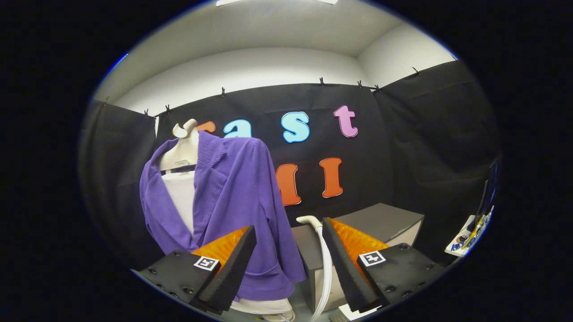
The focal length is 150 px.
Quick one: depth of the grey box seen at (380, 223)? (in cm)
around 50.4 cm

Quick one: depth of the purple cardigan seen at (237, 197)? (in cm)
around 29.0 cm

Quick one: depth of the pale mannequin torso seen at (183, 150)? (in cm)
around 30.5 cm

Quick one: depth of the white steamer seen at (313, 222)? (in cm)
around 59.4 cm

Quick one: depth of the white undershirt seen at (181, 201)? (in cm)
around 27.5 cm

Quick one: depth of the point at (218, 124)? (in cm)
around 97.2 cm

